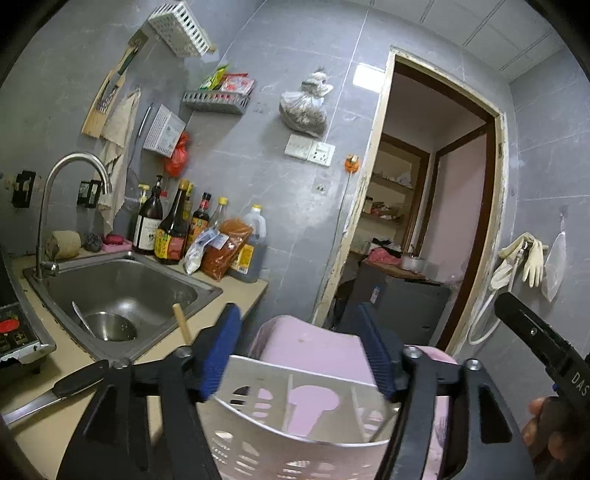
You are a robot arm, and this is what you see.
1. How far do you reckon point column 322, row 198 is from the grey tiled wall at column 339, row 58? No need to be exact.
67 cm.
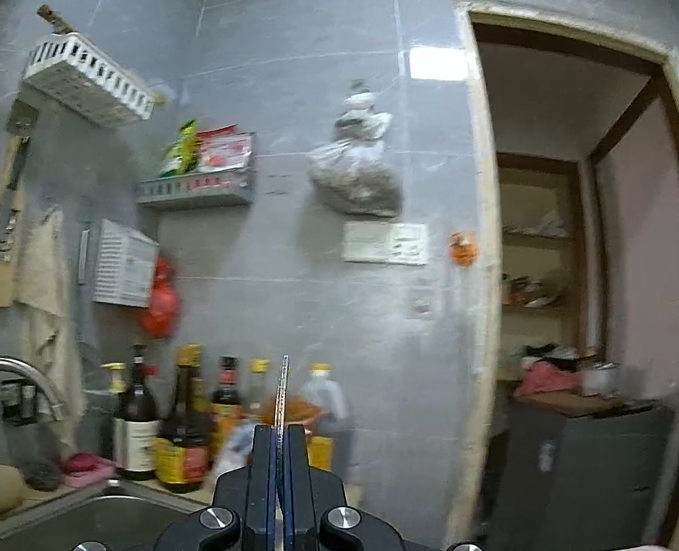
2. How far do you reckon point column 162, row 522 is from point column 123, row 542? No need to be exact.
10 cm.
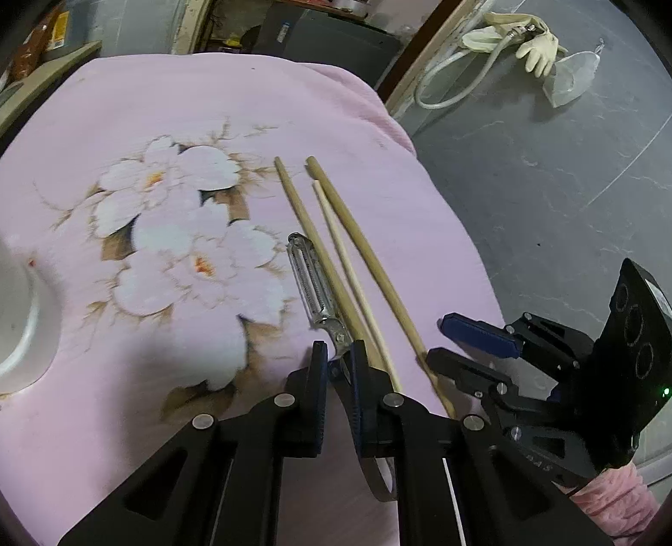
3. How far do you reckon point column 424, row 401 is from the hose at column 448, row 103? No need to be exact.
89 cm.
